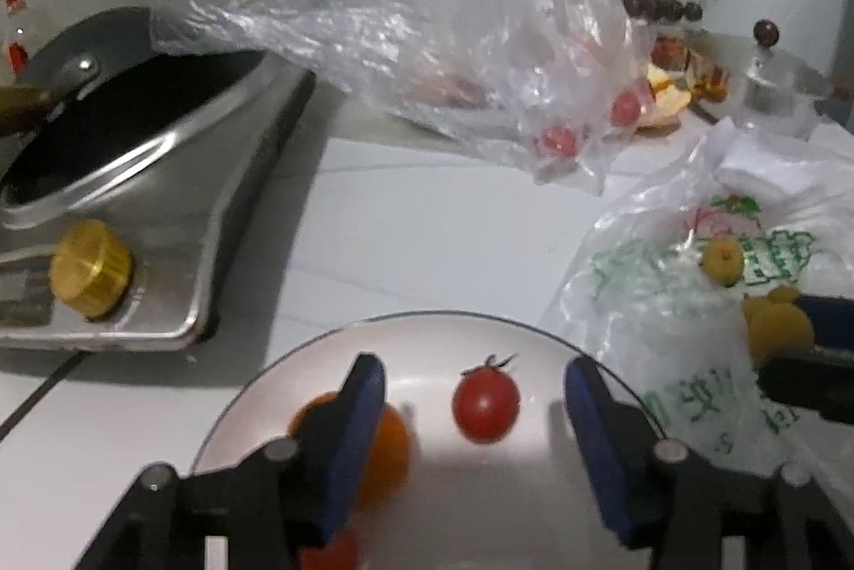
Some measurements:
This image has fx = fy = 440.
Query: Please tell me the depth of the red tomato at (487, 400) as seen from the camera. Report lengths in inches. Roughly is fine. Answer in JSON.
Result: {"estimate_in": 6}
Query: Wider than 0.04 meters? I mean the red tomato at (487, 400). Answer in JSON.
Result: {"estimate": false}
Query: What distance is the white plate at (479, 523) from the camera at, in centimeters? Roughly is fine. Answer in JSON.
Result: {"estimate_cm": 14}
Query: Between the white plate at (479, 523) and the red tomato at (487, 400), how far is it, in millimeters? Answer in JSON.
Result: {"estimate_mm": 47}
